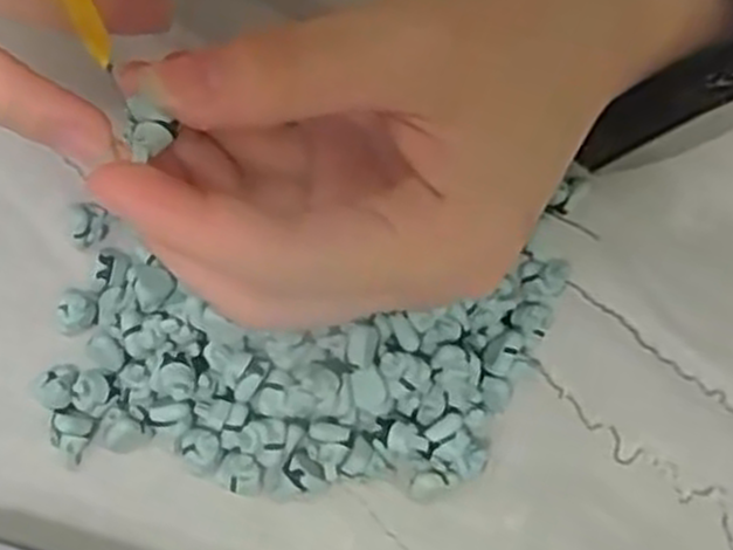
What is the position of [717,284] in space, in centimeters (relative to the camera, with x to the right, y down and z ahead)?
(9.6, 0.3, 30.1)

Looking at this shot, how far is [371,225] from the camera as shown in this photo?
0.604ft

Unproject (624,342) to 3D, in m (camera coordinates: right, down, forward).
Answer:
(0.069, 0.019, 0.289)

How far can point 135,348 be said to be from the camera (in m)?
0.239

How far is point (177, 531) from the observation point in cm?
24.4

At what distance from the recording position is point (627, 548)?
0.271 metres

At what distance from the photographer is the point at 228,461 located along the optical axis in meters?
0.242

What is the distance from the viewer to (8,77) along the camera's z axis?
177 mm

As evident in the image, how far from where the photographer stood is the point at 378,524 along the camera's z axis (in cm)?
25.5

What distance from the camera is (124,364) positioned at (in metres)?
0.242

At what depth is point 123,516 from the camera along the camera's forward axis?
240mm
